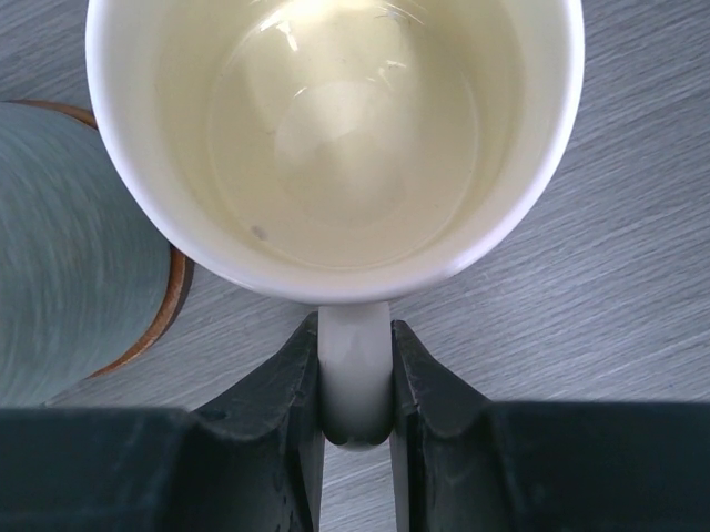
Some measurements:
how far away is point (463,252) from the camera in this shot The camera sees point (463,252) at a depth of 9.4 cm.
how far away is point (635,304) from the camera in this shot The camera sees point (635,304) at a depth of 19.8 cm.
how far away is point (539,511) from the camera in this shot The camera sees point (539,511) at a depth of 2.9 cm.
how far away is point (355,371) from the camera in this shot The camera sees point (355,371) at a depth of 11.0 cm.
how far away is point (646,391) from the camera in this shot The camera sees point (646,391) at a depth of 20.4 cm.
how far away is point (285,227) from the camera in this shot The camera sees point (285,227) at a depth of 15.6 cm.
